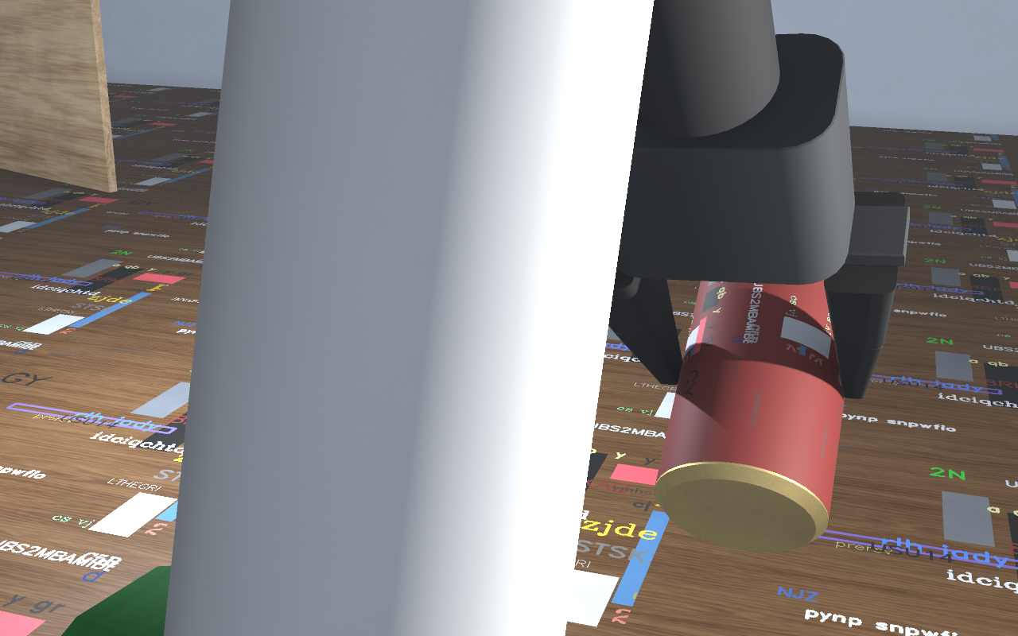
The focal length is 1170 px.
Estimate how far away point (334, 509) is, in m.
0.20
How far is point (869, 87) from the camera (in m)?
2.42
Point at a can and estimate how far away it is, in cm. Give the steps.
Position in the image: (754, 419)
Endpoints: (674, 401), (841, 423)
Apparent size = sqrt((841 - 674)^2 + (423 - 401)^2) = 168 px
True size ≈ 6.4 cm
Depth = focal length * true size / apparent size = 1170 * 6.4 / 168 = 44.6 cm
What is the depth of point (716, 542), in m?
0.47
